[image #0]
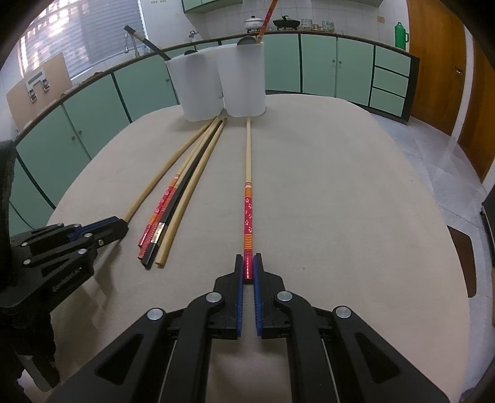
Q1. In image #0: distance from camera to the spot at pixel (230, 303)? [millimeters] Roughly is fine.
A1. 75

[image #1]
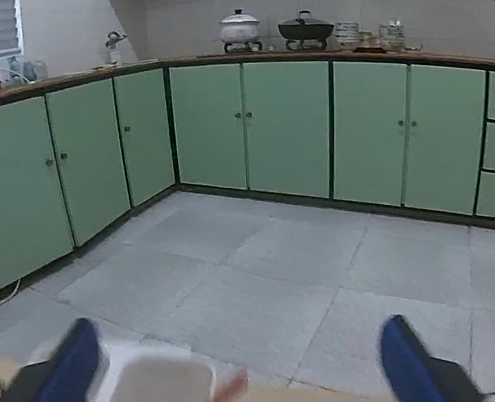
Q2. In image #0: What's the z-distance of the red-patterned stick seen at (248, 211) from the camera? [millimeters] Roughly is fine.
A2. 153

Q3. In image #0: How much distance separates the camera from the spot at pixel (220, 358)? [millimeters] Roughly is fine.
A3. 87

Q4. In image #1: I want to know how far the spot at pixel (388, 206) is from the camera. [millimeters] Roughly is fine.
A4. 1972

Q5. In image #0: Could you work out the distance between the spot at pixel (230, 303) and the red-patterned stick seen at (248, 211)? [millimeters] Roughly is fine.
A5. 88

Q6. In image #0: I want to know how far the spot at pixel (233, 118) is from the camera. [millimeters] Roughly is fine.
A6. 285

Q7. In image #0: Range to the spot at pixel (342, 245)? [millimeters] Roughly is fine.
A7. 125

